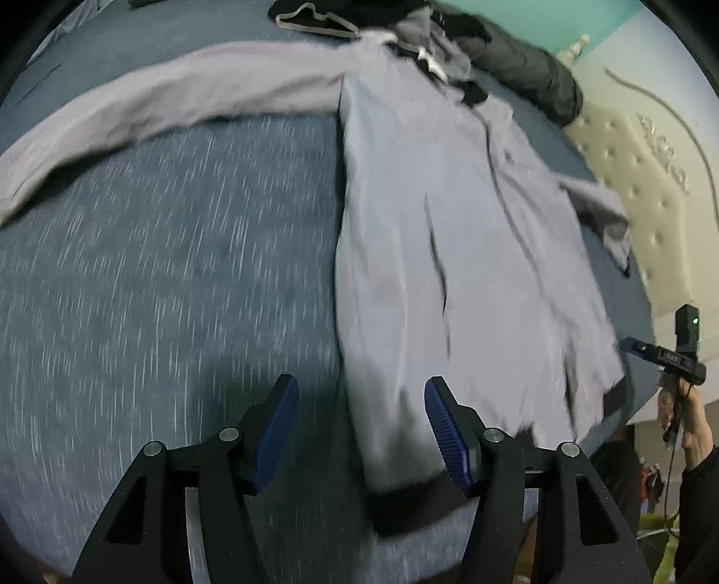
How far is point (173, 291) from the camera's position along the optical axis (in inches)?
5.54

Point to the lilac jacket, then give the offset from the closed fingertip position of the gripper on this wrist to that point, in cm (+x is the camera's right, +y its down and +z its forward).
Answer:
(427, 234), offset (5.7, -9.6, 9.3)

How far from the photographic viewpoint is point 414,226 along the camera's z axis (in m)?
0.218

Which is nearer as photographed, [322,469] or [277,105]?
[322,469]

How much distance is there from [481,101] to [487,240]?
387 millimetres

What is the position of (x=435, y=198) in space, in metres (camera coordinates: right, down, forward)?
(0.071, -0.103, 0.245)

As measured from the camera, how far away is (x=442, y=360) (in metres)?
0.186

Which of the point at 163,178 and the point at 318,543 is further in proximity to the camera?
the point at 163,178

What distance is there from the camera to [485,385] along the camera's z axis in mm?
192

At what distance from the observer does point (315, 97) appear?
216 mm

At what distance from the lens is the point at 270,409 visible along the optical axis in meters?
0.088

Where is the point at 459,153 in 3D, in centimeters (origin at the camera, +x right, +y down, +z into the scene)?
(12.6, -19.6, 30.0)

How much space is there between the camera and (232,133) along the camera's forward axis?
0.192 meters

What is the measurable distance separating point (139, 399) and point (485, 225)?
0.336m

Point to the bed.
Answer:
(157, 269)

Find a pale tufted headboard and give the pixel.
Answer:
[629,170]

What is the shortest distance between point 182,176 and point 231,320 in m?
0.124

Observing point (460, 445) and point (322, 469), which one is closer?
point (460, 445)

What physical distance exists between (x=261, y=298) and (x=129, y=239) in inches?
4.19

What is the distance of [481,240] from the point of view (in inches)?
10.16
